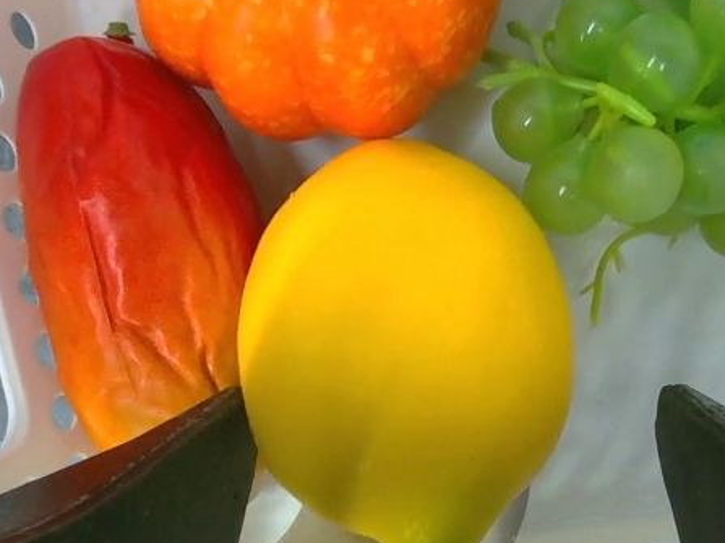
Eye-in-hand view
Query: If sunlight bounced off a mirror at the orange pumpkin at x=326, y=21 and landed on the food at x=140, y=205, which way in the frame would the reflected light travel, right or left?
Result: Left.
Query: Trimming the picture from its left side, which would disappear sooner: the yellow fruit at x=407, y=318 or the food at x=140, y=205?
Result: The food.
